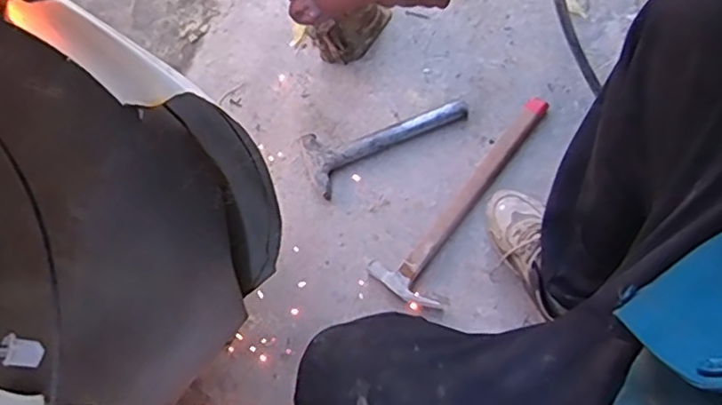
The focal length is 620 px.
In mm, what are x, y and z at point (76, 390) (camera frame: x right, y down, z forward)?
(-277, 183, 606)

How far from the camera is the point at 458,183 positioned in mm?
1027

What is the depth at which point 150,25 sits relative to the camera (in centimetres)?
125.5

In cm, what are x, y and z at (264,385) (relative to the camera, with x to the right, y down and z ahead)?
(-15.1, 28.8, 97.7)

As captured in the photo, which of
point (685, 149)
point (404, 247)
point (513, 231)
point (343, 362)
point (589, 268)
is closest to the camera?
point (685, 149)

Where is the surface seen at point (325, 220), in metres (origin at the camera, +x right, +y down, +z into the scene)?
(-0.060, 0.031, 1.062)

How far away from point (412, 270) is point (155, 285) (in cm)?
42.8

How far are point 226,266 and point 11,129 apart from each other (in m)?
0.310

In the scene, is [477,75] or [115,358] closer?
[115,358]

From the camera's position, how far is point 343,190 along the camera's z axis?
42.29 inches

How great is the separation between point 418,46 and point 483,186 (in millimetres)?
310

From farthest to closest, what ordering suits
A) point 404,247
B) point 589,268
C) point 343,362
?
point 404,247 > point 589,268 > point 343,362

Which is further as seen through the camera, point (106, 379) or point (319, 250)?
point (319, 250)

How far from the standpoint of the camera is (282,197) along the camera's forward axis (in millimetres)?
1084

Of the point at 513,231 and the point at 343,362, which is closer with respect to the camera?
the point at 343,362

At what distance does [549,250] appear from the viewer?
0.810m

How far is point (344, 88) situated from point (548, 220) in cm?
48.7

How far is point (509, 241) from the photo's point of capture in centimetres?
92.2

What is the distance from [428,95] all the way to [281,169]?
11.48 inches

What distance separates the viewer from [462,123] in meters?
1.069

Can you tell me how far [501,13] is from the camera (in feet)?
3.686

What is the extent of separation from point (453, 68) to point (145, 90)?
2.566 feet

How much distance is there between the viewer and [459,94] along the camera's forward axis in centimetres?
109.1
